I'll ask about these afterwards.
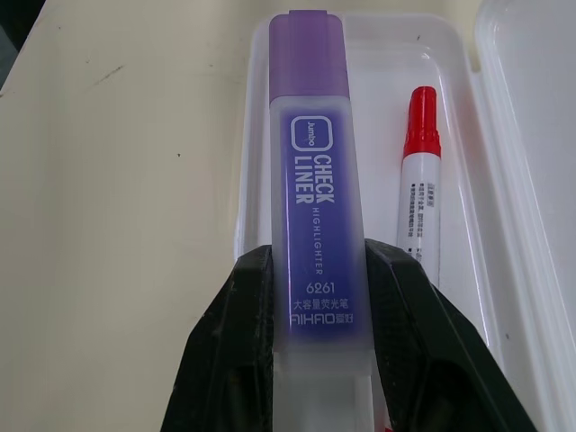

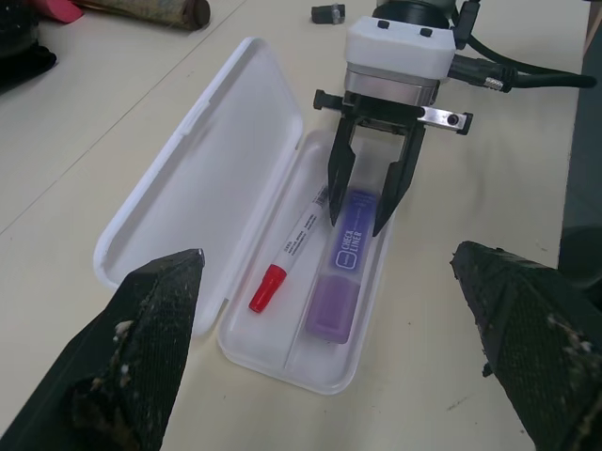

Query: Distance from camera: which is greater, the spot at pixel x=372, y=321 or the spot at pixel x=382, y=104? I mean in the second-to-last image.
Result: The spot at pixel x=382, y=104, I'd say.
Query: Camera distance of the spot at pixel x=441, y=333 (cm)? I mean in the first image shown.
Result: It's roughly 6.1 centimetres from the lens.
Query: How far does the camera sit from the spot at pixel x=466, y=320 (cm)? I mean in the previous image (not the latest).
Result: Somewhere near 6.4 centimetres.
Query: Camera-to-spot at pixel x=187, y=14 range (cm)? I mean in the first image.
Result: Looks like 16.5 centimetres.
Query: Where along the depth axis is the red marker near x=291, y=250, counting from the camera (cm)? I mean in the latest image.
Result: Close to 25.0 centimetres.
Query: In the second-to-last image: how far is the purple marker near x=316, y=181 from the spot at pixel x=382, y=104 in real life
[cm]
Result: I get 7.2 centimetres.
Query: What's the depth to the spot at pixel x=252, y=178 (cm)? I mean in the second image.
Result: I'd say 26.5 centimetres.
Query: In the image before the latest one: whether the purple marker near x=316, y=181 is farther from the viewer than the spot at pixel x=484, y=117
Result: No.
